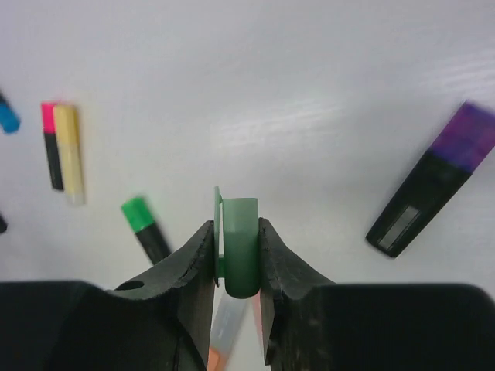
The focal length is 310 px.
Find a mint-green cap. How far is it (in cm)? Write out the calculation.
Location: (241, 212)
Endpoints: (235, 199), (238, 299)
Size in pixels = √((238 - 235)² + (299 - 199)²) = 100 px
Actual size ≈ 4.0 cm
Distance = focal length · actual size / size in pixels = 310 · 4.0 / 100 = 12.4 cm
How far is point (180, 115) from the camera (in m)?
0.275
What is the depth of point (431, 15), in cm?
17.2
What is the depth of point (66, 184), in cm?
36.5
